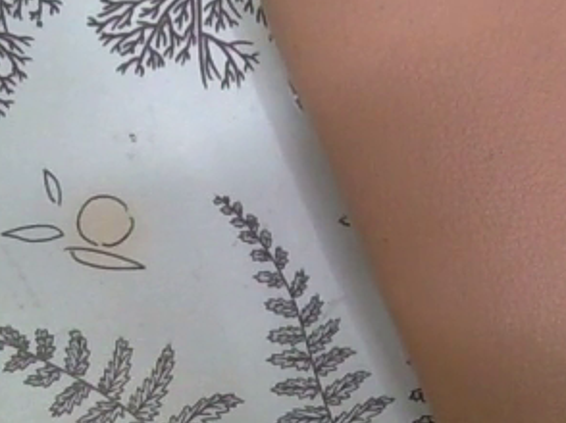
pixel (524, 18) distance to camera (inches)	3.6
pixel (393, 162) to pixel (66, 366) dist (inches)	2.0
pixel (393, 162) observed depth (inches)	3.6
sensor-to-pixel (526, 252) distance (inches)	3.5
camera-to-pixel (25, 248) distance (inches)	4.0
